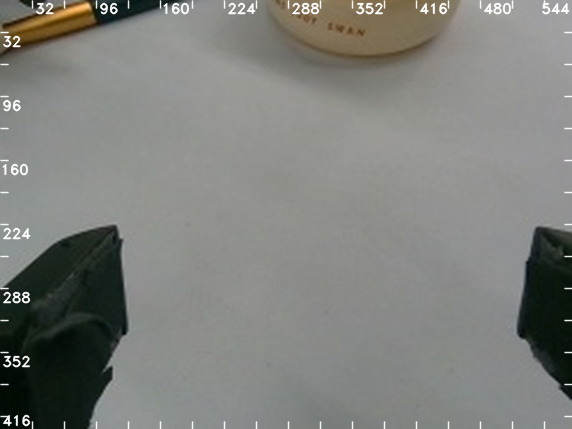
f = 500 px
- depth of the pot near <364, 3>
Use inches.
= 9.1
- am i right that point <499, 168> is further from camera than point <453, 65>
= No.
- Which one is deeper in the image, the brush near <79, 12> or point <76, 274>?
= brush near <79, 12>
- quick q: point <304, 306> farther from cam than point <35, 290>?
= Yes.
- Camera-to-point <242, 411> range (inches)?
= 6.0
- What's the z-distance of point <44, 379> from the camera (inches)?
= 2.6
